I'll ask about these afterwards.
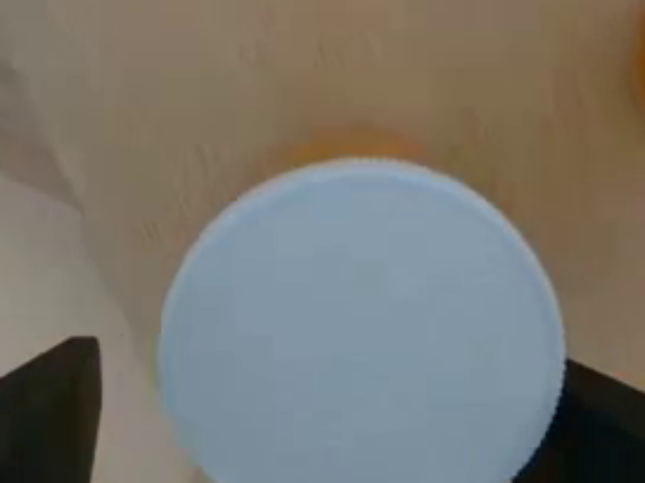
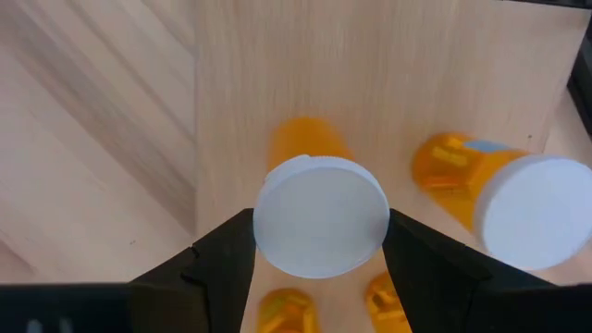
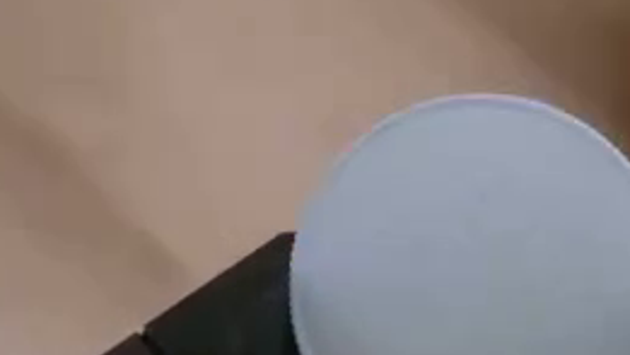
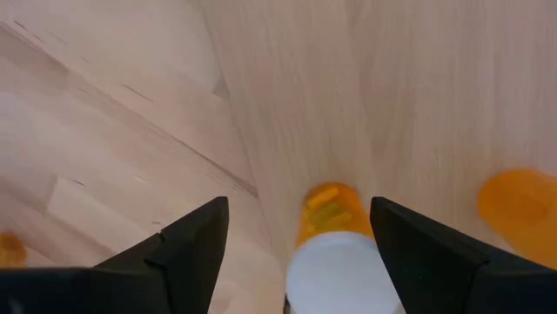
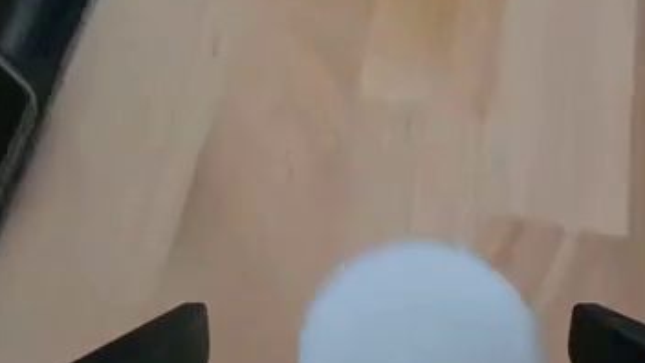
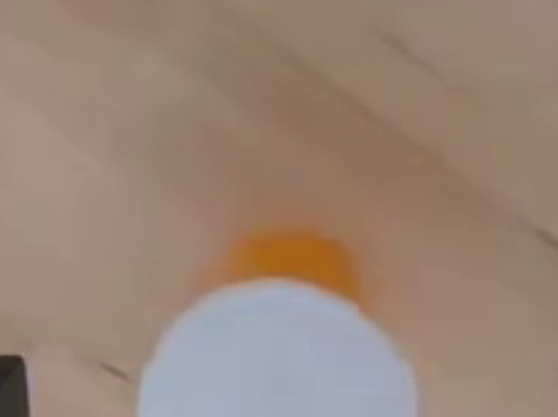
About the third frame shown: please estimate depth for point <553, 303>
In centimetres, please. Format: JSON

{"estimate_cm": 8.7}

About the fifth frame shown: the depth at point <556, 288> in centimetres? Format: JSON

{"estimate_cm": 17.2}

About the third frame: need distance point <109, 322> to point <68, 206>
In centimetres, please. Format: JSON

{"estimate_cm": 3.6}

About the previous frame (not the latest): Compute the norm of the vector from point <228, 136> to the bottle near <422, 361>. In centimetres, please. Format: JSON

{"estimate_cm": 11.6}

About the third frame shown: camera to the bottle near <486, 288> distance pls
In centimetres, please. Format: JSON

{"estimate_cm": 8.8}

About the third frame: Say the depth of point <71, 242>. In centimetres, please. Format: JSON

{"estimate_cm": 23.8}

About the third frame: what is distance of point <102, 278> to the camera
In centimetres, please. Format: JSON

{"estimate_cm": 23.5}

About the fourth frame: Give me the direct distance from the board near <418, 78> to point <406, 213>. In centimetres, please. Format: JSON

{"estimate_cm": 8.6}

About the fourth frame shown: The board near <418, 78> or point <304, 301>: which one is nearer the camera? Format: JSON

{"estimate": "point <304, 301>"}

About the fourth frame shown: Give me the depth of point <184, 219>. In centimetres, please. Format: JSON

{"estimate_cm": 8.3}

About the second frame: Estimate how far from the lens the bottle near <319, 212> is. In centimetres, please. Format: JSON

{"estimate_cm": 9.0}

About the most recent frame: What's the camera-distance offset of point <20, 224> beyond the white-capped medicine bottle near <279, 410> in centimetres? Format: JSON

{"estimate_cm": 6.5}

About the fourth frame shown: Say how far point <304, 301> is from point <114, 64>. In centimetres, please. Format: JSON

{"estimate_cm": 20.8}

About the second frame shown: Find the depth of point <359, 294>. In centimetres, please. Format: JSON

{"estimate_cm": 19.5}

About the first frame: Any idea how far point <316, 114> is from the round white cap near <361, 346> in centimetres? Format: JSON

{"estimate_cm": 7.4}

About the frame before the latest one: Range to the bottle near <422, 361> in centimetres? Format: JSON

{"estimate_cm": 10.4}

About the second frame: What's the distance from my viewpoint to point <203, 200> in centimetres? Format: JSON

{"estimate_cm": 17.0}

